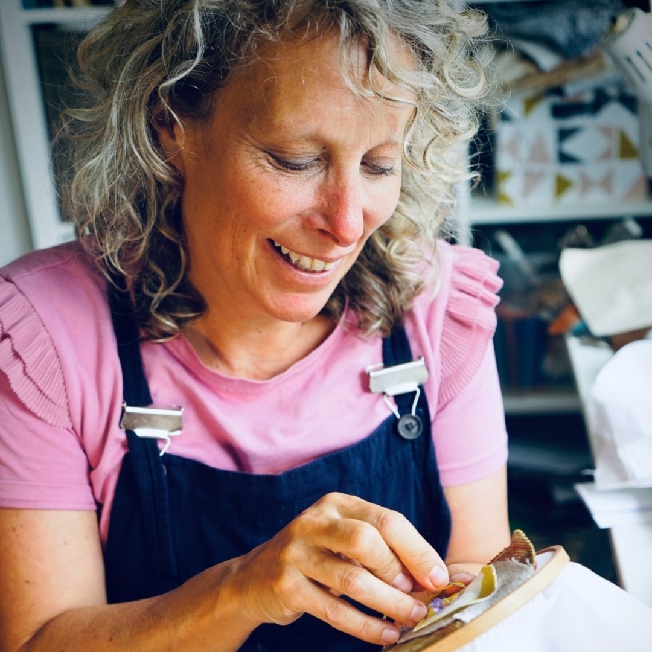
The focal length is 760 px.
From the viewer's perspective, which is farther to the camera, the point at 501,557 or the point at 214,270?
the point at 214,270

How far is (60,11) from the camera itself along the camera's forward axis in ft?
7.03

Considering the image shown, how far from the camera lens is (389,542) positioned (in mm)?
794

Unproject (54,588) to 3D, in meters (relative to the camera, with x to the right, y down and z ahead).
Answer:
(-0.35, 0.34, 0.98)

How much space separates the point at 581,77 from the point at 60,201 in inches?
62.3

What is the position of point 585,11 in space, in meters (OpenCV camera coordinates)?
(0.70, -0.84, 2.03)

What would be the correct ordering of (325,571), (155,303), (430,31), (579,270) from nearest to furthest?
(325,571)
(430,31)
(155,303)
(579,270)

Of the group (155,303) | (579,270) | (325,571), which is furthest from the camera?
(579,270)

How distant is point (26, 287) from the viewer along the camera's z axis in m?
1.06

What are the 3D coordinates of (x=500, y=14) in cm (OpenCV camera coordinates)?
(49, -87, 211)

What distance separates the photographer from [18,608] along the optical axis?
0.97 metres

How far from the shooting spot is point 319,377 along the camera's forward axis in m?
1.14

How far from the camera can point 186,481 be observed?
3.50ft

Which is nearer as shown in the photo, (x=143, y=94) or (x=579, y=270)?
(x=143, y=94)

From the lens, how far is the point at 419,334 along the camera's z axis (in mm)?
1161

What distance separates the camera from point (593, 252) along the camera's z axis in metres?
1.67

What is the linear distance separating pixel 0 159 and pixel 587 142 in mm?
1766

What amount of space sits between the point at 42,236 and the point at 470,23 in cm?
173

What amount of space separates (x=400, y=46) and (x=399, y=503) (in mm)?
645

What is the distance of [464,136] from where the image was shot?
1.06 meters

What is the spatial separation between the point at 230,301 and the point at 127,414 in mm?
215

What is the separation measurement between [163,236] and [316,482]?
1.39 ft

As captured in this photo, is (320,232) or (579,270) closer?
(320,232)
